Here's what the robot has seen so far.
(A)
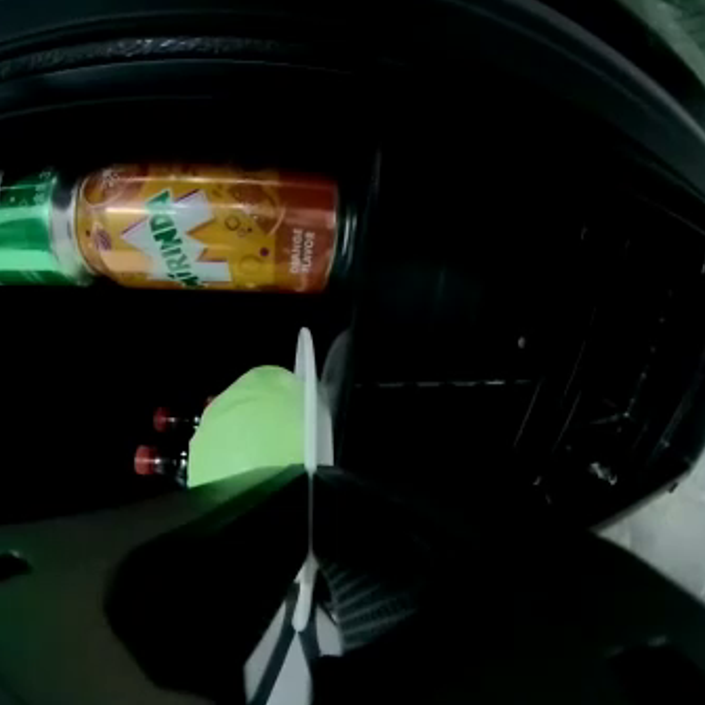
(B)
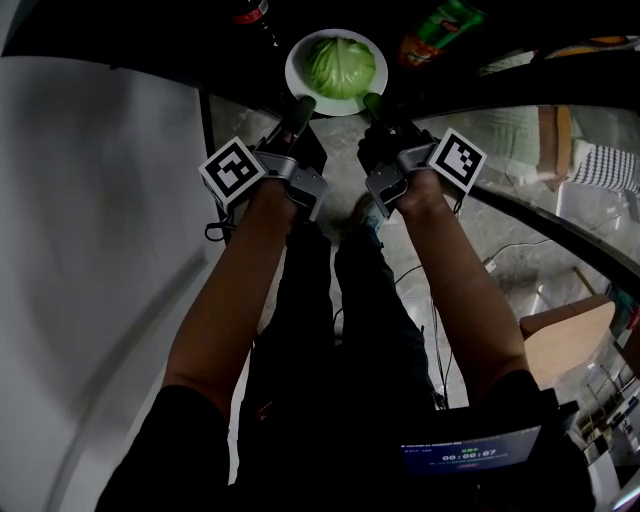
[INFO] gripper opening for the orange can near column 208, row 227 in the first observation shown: 4.6 centimeters
